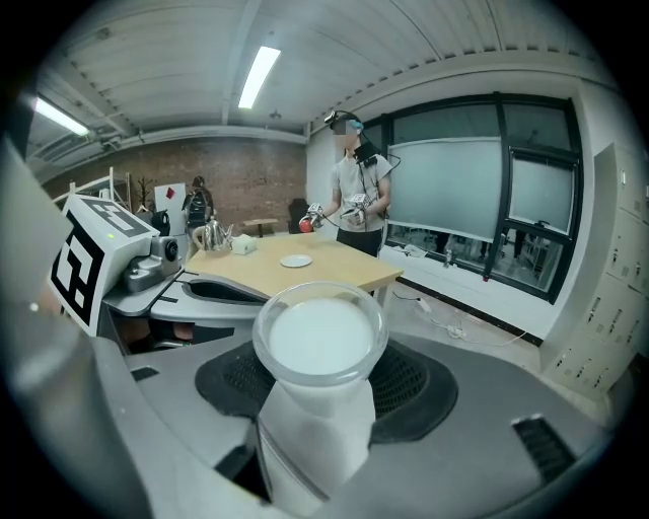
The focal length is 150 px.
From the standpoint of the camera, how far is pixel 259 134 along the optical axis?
2.469m

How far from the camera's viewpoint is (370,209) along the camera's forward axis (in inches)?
38.39

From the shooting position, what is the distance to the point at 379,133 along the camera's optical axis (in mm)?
2133

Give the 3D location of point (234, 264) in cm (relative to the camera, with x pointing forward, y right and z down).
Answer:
(71.4, -45.7, 4.8)

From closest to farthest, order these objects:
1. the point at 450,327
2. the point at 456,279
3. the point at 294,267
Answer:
the point at 294,267 → the point at 450,327 → the point at 456,279

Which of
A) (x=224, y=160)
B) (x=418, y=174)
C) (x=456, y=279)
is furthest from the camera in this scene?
(x=224, y=160)

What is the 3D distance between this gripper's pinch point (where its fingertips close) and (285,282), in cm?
47.7

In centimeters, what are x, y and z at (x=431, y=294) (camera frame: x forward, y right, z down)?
(165.6, 133.0, 49.7)

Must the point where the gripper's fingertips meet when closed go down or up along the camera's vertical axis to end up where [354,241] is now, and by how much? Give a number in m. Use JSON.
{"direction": "up", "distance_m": 0.151}

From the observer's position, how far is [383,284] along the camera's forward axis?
0.643 meters

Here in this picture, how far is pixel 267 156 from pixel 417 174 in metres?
2.961

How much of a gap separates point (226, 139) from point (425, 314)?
14.181 ft

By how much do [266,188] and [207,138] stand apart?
5.330 feet

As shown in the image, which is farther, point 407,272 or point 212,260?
point 407,272

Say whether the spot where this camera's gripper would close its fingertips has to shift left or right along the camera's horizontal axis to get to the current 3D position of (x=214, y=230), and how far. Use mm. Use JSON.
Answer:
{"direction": "left", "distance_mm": 637}

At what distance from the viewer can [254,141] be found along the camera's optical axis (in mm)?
2640

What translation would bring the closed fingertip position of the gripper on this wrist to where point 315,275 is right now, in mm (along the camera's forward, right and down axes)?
(515, -29, 31)

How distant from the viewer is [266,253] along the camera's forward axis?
86.9 centimetres

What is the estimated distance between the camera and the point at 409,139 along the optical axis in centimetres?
181.6

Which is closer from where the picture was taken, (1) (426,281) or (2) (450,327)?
(2) (450,327)

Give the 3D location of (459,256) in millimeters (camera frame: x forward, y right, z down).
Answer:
(1603, 1743, 30)

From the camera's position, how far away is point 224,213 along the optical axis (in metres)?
2.789

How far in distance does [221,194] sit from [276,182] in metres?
1.208

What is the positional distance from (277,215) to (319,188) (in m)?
1.170

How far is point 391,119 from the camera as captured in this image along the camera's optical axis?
1.901 m

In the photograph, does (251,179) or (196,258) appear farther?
(251,179)

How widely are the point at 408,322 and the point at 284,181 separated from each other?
3.544 meters
